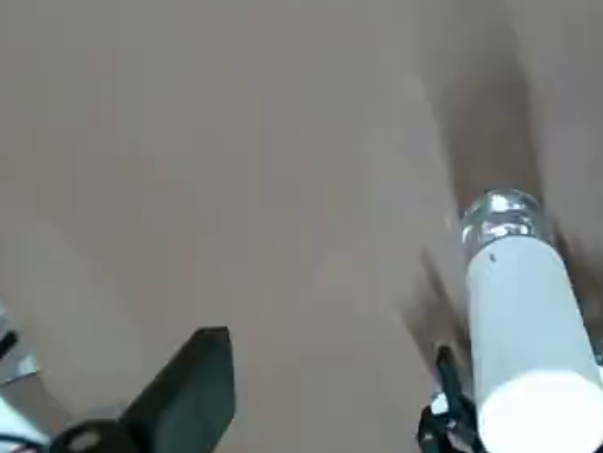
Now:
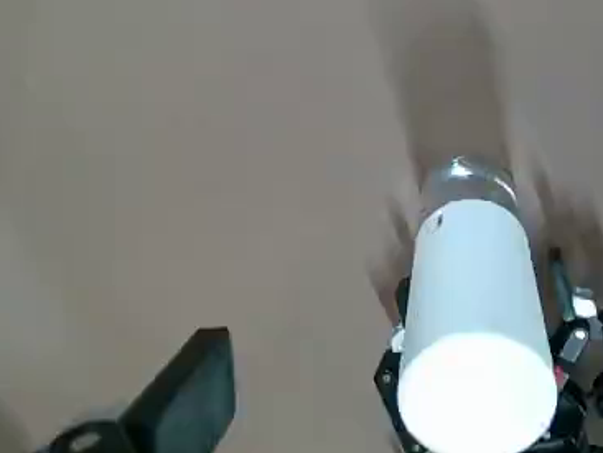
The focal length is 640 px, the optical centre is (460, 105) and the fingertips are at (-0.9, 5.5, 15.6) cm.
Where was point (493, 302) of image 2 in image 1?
[550, 340]
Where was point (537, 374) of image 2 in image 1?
[593, 406]
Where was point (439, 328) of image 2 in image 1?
[509, 367]
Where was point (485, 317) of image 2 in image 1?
[545, 355]
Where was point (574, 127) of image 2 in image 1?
[598, 171]
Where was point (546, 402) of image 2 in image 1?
[599, 428]
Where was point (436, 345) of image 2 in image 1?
[510, 384]
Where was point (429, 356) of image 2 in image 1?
[503, 392]
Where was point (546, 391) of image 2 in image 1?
[599, 419]
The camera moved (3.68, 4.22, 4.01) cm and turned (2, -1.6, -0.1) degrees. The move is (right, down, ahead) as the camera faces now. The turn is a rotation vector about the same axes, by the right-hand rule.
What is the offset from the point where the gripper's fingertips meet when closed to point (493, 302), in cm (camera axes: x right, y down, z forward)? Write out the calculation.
Match in image 1: (550, 340)
Lens distortion: small
Without the rotation = (550, 340) rotated by (-2, 1.6, 0.1) degrees = (569, 367)
Disparity in x = 569 − 493 = 76 px
Pixels from centre = 569 − 460 = 109 px
Depth = (focal length × move right − pixels from centre × move ahead) / disparity = (640 × 3.68 − 109 × 4.01) / 76 = (2355.2 − 437.09) / 76 = 1918.11 / 76 = 25.2 cm
Right of the camera = (x − centre x) × depth / focal length = (493 − 460) × 25.2 / 640 = 1.3 cm
Down from the camera = (y − centre y) × depth / focal length = (302 − 105) × 25.2 / 640 = 7.8 cm
Offset = (right, down, depth) − fingertips = (1.3, 7.8, 25.2) − (-0.9, 5.5, 15.6) = (2.2, 2.3, 9.6) cm
Between the fingers? no
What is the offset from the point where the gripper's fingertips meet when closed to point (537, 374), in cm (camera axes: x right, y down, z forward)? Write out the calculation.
Match in image 1: (593, 406)
Lens distortion: small
Without the rotation = (593, 406) rotated by (-2, 1.6, 0.1) degrees = (614, 436)
Disparity in x = 614 − 537 = 77 px
Pixels from centre = 614 − 460 = 154 px
Depth = (focal length × move right − pixels from centre × move ahead) / disparity = (640 × 3.68 − 154 × 4.01) / 77 = (2355.2 − 617.54) / 77 = 1737.66 / 77 = 22.6 cm
Right of the camera = (x − centre x) × depth / focal length = (537 − 460) × 22.6 / 640 = 2.7 cm
Down from the camera = (y − centre y) × depth / focal length = (374 − 105) × 22.6 / 640 = 9.5 cm
Offset = (right, down, depth) − fingertips = (2.7, 9.5, 22.6) − (-0.9, 5.5, 15.6) = (3.6, 4.0, 7.0) cm
Between the fingers? no
